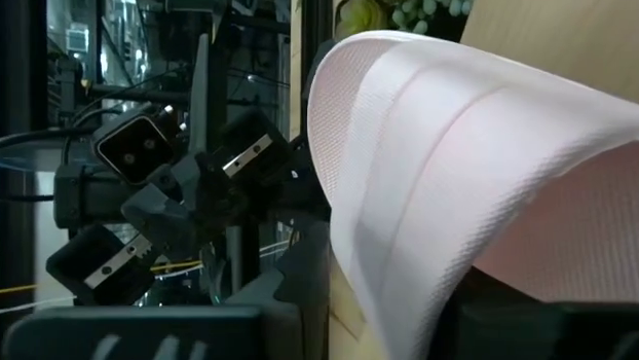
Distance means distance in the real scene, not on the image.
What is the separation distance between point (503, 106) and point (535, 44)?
0.362ft

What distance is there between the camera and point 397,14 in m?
0.209

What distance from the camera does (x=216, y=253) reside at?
0.909 m

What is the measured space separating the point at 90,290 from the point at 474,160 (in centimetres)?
27.2

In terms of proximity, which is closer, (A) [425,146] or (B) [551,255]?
(A) [425,146]

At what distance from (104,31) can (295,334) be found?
3.845 metres

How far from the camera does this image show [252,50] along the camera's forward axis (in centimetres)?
343.5

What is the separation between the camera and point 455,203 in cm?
7.0

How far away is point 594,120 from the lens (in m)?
0.059

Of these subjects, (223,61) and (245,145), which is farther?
(223,61)

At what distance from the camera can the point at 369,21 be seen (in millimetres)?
227

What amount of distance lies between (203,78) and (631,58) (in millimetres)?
843

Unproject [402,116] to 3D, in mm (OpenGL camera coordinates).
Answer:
(23, 18, -94)

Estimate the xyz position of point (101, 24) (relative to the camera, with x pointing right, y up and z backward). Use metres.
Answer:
(-1.978, 1.412, -3.055)

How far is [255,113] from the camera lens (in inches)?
11.75

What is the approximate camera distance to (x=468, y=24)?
18.5cm

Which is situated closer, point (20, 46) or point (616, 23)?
point (616, 23)

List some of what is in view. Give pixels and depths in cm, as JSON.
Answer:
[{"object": "pink strap", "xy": [467, 156], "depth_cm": 7.1}]
